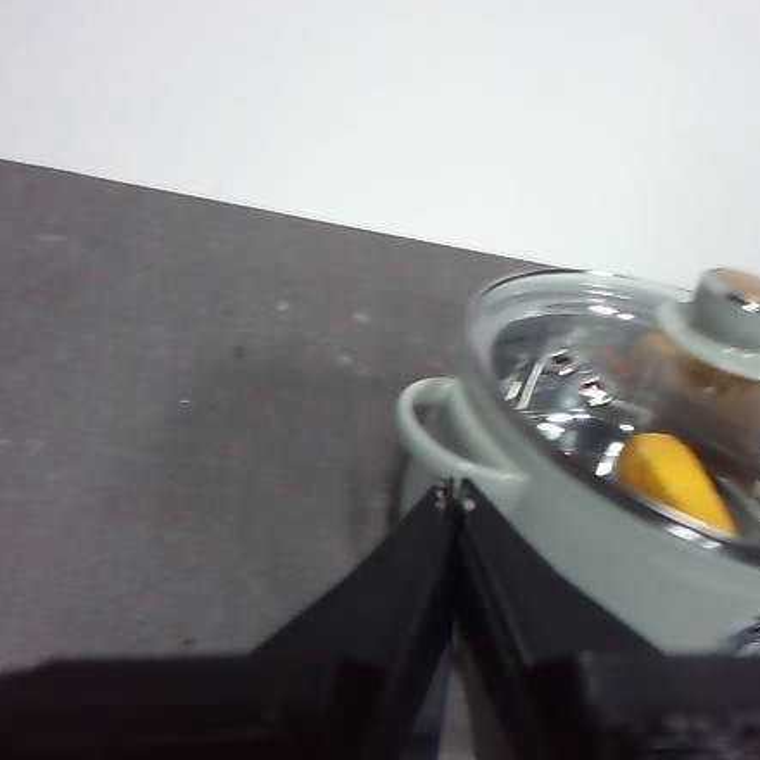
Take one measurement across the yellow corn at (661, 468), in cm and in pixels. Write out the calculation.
True size ≈ 5.7 cm
Endpoints: (623, 450), (721, 497)
Size in the image = sqrt((721 - 623)^2 + (497 - 450)^2) = 109 px
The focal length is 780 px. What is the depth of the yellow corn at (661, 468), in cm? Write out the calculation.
Depth = focal length * true size / size in the image = 780 * 5.7 / 109 = 40.8 cm
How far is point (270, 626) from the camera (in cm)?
36.7
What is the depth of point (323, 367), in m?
0.571
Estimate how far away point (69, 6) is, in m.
0.673
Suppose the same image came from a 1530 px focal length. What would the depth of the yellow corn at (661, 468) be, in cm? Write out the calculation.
Depth = focal length * true size / size in the image = 1530 * 5.7 / 109 = 80.0 cm
